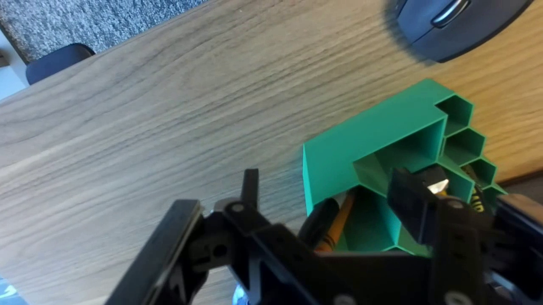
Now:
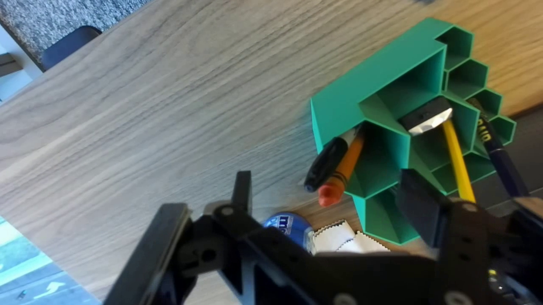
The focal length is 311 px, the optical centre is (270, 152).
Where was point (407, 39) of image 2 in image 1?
[406, 98]
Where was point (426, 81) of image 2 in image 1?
[424, 145]
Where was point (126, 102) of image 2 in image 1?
[110, 128]
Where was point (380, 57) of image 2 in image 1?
[378, 113]
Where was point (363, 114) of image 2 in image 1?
[358, 177]
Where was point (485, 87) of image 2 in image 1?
[481, 156]
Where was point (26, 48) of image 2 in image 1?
[16, 45]
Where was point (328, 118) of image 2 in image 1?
[321, 173]
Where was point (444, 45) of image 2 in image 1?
[445, 115]
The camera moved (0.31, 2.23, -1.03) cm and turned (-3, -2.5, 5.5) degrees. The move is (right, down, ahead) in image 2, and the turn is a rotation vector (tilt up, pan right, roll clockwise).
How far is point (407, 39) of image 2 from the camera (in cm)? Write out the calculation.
Same point in image 1: (406, 98)
Lens distortion: small
Corrected for the turn = (406, 98) rotated by (3, 2.5, -5.5) degrees = (417, 66)
Disparity in y = 66 - 39 = 27 px
Pixels from centre = 66 - 152 = -86 px
Depth = (focal length * move down - pixels from centre * move ahead) / disparity = (311 * 2.23 - (-86) * (-1.03)) / 27 = (693.53 - 88.58) / 27 = 604.95 / 27 = 22.4 cm
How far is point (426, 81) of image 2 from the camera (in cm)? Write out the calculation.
Same point in image 1: (424, 145)
Lens distortion: small
Corrected for the turn = (424, 145) rotated by (3, 2.5, -5.5) degrees = (440, 113)
Disparity in y = 113 - 81 = 32 px
Pixels from centre = 113 - 152 = -39 px
Depth = (focal length * move down - pixels from centre * move ahead) / disparity = (311 * 2.23 - (-39) * (-1.03)) / 32 = (693.53 - 40.17) / 32 = 653.36 / 32 = 20.4 cm
